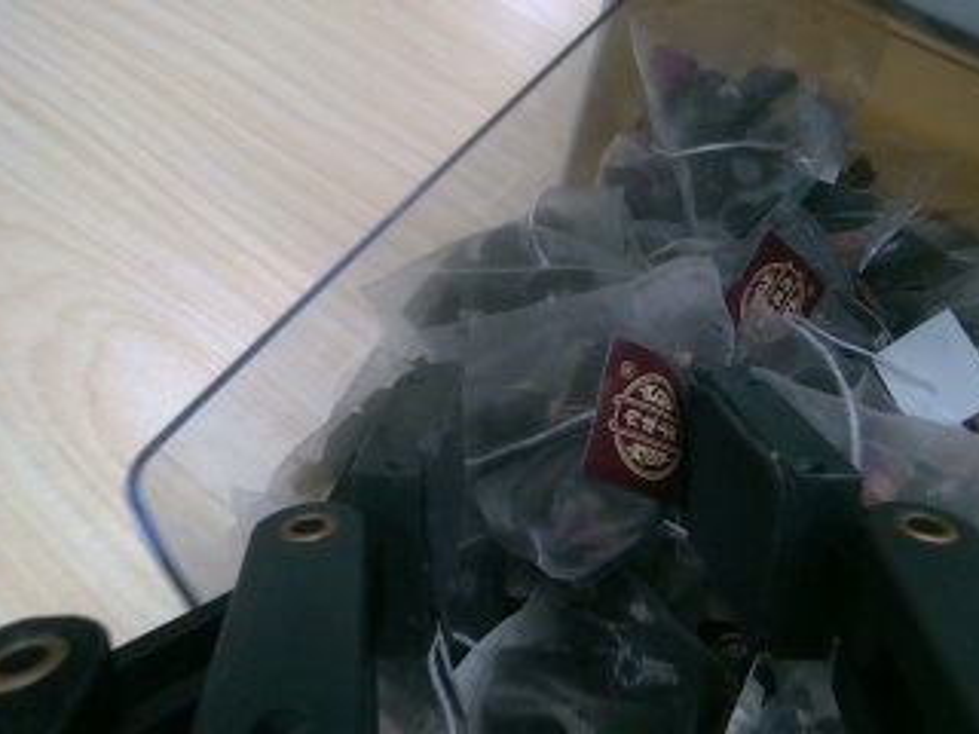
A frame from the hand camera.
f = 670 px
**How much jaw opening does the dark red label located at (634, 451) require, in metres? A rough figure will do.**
0.01 metres

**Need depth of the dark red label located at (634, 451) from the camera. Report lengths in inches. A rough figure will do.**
3 inches

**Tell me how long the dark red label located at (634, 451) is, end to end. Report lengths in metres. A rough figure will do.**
0.02 metres

